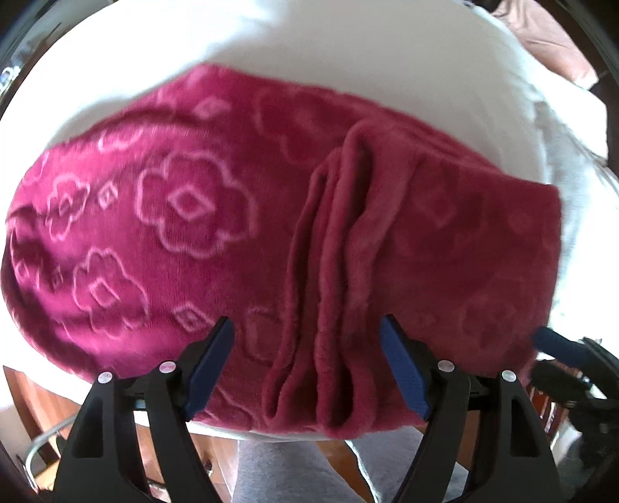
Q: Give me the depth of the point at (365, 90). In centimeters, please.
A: 17.7cm
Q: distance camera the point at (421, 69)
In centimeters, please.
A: 18.2cm
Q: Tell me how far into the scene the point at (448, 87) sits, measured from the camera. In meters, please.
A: 0.185m
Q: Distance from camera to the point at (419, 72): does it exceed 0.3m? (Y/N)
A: N
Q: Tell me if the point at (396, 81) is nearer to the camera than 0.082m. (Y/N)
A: N
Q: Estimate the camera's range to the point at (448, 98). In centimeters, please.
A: 18.5cm
